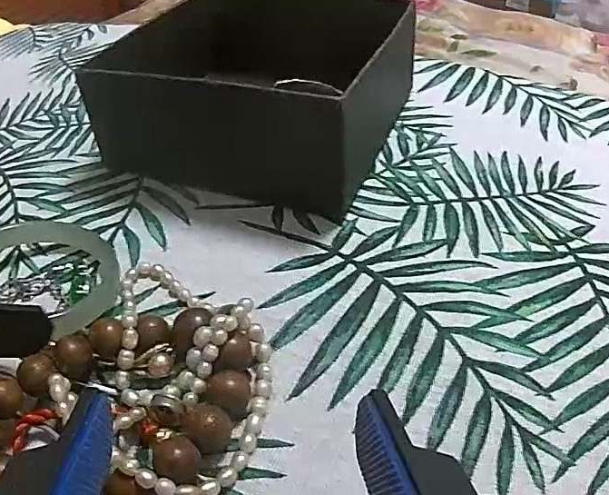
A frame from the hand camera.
Q: From the camera's point of view, is pixel (437, 260) more than 10 centimeters away? Reply YES or NO.
A: YES
Q: How much farther away does pixel (554, 54) sit than pixel (133, 470)? Answer in centimeters.
A: Roughly 98.6 centimeters
Q: the depth at pixel (209, 72)? Answer in centimeters.
A: Roughly 33.3 centimeters
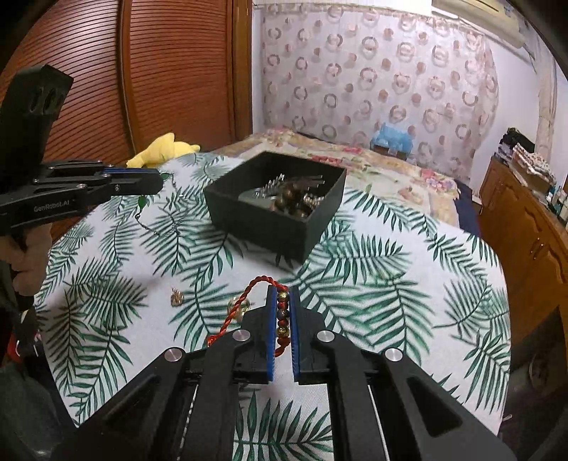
Q: From the camera's point of view, is pixel (105, 294) more than 12 centimeters away? Reply YES or NO.
A: YES
Q: How much farther away does pixel (432, 117) sit than pixel (321, 175)? Answer in centimeters.
A: Roughly 106.3 centimeters
Q: the depth at pixel (364, 153)? Answer in centimeters.
A: Roughly 124.0 centimeters
